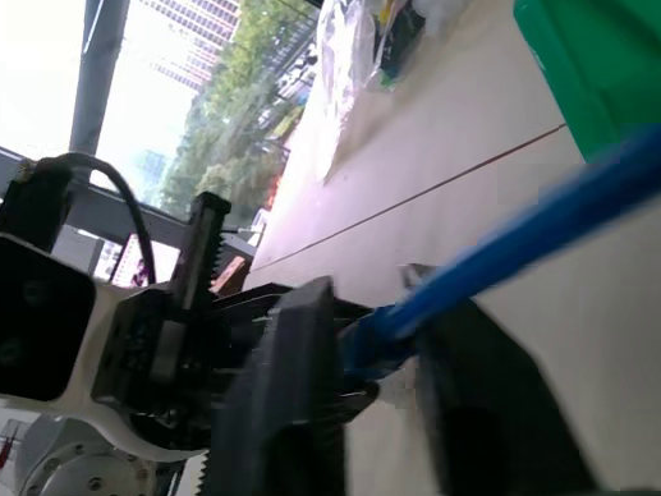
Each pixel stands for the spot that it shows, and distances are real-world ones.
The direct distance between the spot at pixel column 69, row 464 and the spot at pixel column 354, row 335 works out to 0.175 metres.
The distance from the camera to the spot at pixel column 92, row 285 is 0.160 metres.
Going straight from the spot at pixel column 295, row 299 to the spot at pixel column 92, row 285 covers 0.096 metres.
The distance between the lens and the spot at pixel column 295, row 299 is 0.094 metres.
